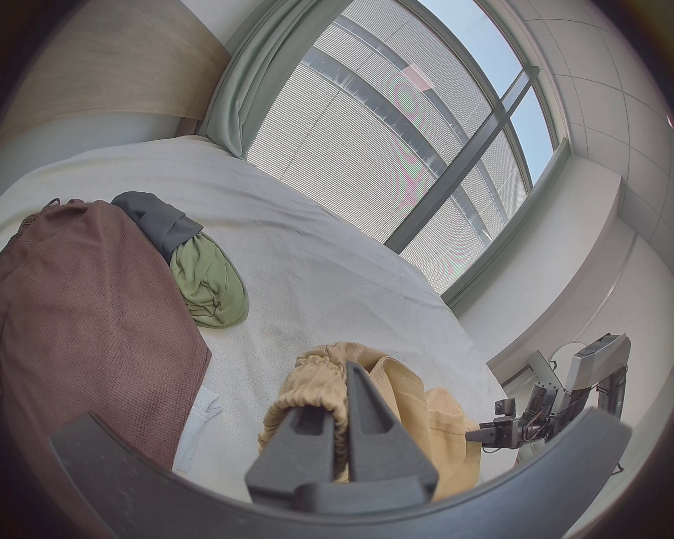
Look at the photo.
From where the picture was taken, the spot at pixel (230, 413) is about 5.3 in away.
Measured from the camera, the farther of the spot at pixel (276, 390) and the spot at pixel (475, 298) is the spot at pixel (475, 298).
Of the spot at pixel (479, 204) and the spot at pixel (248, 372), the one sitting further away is the spot at pixel (479, 204).
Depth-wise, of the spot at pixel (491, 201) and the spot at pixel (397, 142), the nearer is the spot at pixel (397, 142).
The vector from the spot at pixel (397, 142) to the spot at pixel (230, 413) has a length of 57.6 in.
